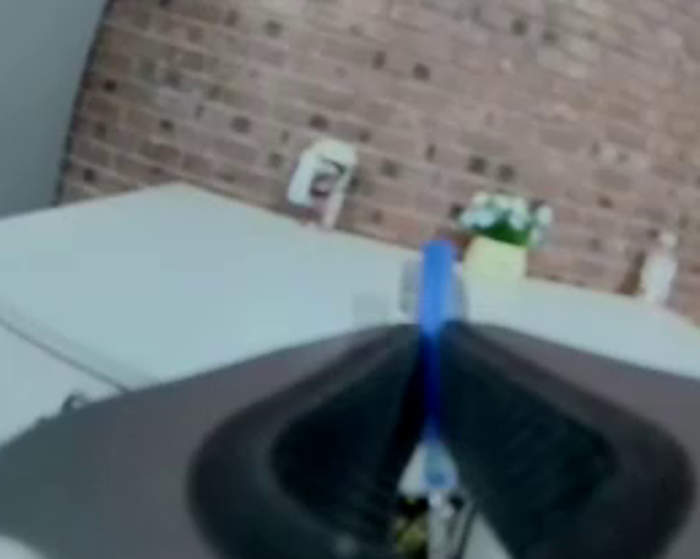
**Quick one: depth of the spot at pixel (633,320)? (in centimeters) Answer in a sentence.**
The range from the camera to the spot at pixel (633,320) is 74.5 centimeters.

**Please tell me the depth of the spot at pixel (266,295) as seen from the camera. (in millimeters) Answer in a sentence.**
The camera sees the spot at pixel (266,295) at a depth of 536 millimeters.

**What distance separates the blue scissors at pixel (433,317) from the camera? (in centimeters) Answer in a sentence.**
The blue scissors at pixel (433,317) lies at roughly 12.4 centimeters from the camera.

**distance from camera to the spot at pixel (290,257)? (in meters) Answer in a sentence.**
From where the picture was taken, the spot at pixel (290,257) is about 0.688 meters away.

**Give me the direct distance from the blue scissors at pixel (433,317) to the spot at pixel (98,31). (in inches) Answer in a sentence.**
The blue scissors at pixel (433,317) and the spot at pixel (98,31) are 43.9 inches apart.

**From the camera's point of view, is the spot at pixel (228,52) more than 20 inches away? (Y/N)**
Y

